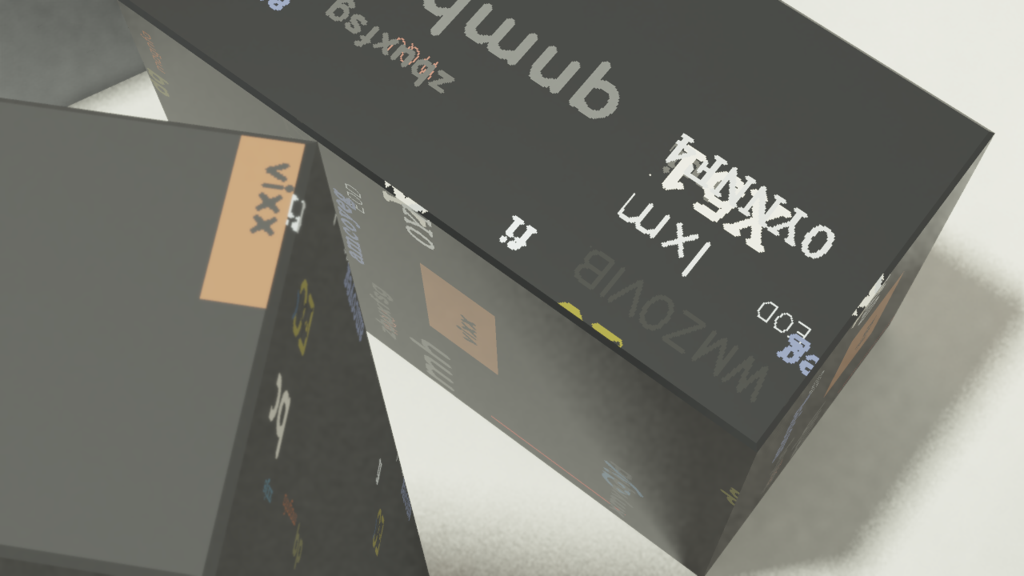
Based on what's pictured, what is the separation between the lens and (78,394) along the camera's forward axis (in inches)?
4.95

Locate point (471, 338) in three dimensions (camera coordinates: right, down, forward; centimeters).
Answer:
(-0.7, 0.8, 27.0)

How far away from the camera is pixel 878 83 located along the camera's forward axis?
244mm

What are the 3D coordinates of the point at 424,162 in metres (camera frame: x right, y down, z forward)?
(-0.013, -0.019, 0.240)

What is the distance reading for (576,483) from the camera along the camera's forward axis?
0.983ft

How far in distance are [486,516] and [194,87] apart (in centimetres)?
9.6

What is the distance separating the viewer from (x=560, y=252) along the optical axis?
9.20 inches

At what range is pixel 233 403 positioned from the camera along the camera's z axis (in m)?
0.125

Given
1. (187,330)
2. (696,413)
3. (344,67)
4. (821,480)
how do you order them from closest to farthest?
(187,330), (696,413), (344,67), (821,480)

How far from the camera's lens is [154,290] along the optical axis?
12.9cm

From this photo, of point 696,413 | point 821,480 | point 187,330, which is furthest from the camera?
point 821,480

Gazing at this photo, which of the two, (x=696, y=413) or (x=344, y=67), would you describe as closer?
(x=696, y=413)

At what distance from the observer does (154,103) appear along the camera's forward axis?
1.098 feet

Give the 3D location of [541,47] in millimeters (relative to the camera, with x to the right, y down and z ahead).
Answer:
(4, -37, 247)

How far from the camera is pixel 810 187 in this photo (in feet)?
0.779

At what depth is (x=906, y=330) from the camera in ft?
1.028

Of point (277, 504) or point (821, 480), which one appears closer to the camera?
point (277, 504)

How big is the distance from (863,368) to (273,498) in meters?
0.193

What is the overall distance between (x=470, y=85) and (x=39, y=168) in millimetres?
118

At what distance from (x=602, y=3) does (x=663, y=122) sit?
0.074 feet

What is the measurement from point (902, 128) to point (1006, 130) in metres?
0.099

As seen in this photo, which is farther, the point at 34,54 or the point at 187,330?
the point at 34,54

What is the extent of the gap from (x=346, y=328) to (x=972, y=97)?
0.683ft
